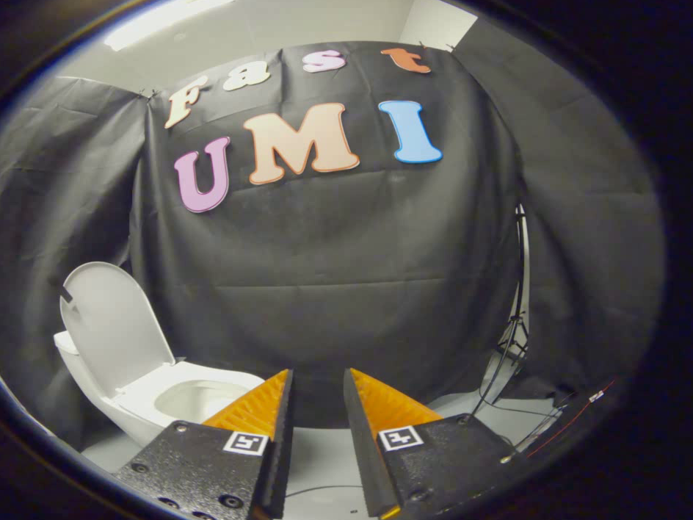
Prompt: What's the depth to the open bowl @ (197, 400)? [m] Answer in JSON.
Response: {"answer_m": 0.537}

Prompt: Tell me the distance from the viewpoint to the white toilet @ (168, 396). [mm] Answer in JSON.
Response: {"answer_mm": 434}

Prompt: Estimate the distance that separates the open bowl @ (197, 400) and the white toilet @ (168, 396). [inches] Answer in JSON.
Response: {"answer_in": 5.1}

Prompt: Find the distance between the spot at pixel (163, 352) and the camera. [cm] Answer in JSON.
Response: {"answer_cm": 60.8}

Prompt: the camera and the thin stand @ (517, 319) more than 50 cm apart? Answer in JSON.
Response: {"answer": true}

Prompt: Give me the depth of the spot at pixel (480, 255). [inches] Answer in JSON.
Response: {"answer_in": 28.2}

